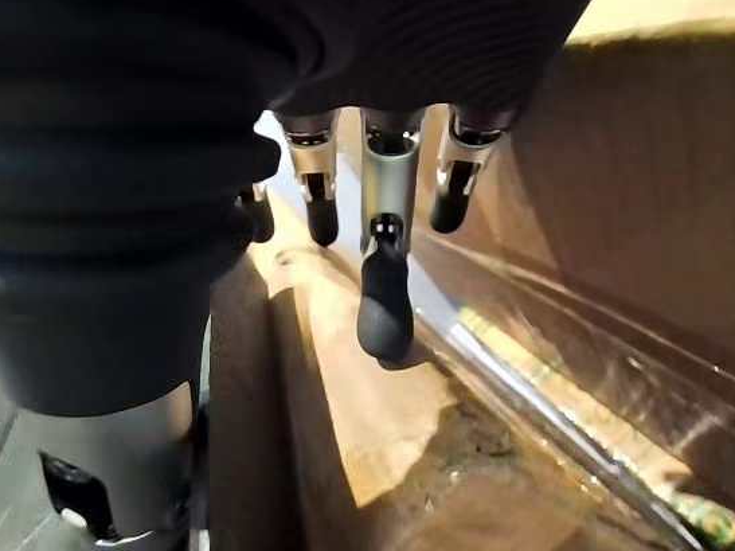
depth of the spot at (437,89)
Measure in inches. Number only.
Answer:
3.6
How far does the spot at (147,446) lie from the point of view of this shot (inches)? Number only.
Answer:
3.9
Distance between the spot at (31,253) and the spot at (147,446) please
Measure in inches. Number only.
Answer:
2.3
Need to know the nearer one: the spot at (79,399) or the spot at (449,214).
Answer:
spot at (79,399)
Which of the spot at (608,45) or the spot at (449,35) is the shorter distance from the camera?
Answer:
spot at (449,35)
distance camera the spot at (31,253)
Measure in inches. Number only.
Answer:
2.4
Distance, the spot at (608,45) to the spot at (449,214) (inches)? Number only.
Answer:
2.6
